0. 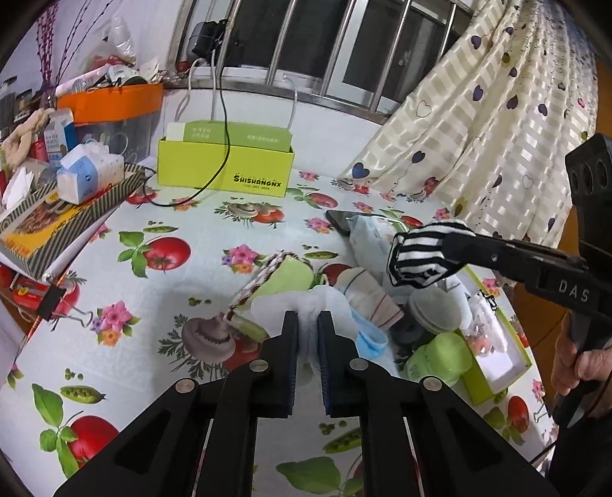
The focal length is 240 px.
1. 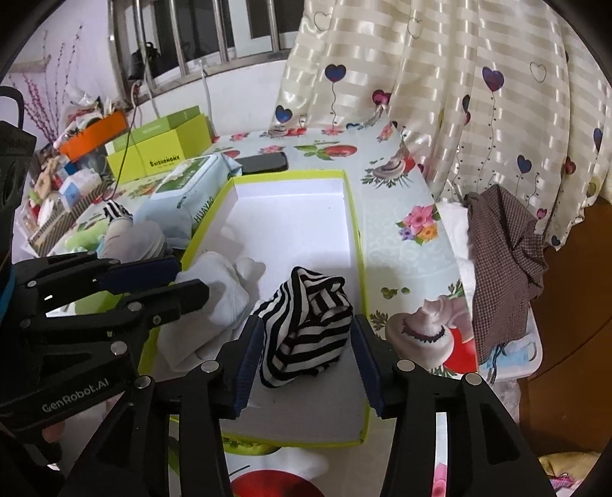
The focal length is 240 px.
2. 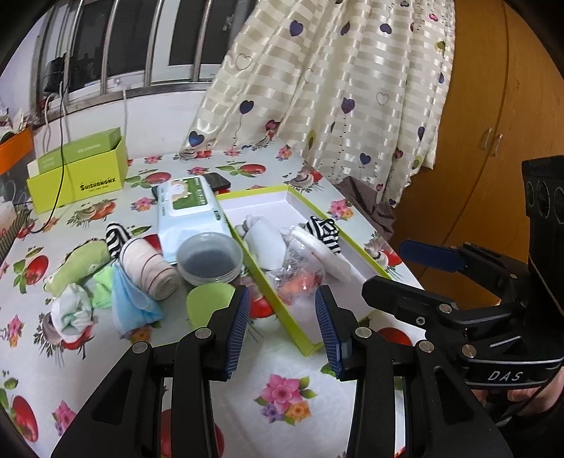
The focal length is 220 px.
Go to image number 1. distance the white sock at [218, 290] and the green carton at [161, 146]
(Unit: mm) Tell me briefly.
Approximately 463 mm.
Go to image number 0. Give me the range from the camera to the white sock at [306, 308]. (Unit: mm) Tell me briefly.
Looks like 124 mm.
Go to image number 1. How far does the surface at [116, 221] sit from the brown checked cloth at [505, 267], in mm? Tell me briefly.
roughly 636 mm
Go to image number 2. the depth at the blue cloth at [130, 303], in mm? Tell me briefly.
Estimated at 175 mm.
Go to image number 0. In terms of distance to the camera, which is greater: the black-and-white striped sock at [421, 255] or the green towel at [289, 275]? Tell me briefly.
The green towel, I'd say.
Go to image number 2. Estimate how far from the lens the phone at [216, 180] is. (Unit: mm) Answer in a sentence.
I'd say 448 mm.
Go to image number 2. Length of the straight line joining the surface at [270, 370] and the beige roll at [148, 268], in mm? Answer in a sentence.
My estimate is 162 mm.
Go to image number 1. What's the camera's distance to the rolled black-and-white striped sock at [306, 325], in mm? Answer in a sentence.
The rolled black-and-white striped sock at [306, 325] sits about 138 mm away.
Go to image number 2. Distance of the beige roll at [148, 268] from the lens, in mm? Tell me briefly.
Looks like 195 mm.
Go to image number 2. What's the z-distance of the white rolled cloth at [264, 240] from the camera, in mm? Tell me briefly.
268 mm from the camera.
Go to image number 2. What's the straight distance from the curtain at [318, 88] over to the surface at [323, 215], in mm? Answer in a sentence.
That's roughly 495 mm.
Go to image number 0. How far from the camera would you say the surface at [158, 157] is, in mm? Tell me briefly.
Close to 377 mm.
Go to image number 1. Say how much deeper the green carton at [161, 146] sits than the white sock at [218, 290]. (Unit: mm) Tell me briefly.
Just about 259 mm.
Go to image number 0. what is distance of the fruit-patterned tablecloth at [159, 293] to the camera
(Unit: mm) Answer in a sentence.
The camera is 226 mm from the fruit-patterned tablecloth at [159, 293].
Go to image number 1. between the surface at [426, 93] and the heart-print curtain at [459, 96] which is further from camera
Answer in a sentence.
It's the surface at [426, 93].
